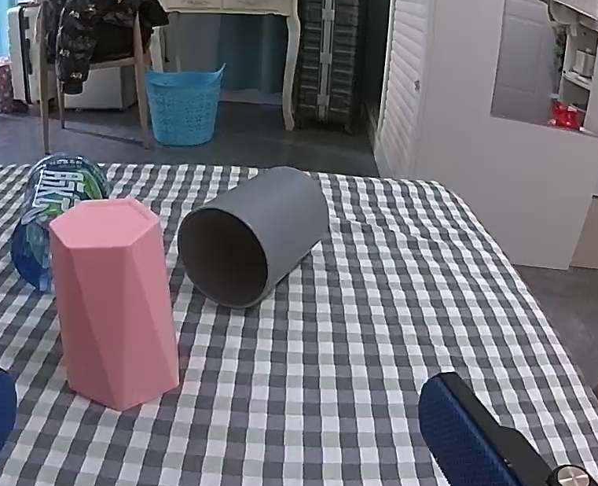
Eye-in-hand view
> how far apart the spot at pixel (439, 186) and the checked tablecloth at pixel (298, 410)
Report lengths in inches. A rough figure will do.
About 14in.
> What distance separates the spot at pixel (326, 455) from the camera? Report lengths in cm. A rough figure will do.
About 22cm.
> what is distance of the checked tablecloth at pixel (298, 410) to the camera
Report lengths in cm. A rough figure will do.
About 25cm.
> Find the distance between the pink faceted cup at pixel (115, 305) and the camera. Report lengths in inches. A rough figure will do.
About 8in.
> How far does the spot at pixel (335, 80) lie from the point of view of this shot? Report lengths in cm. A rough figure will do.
About 227cm.
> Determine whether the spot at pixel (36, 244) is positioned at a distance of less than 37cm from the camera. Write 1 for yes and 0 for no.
1
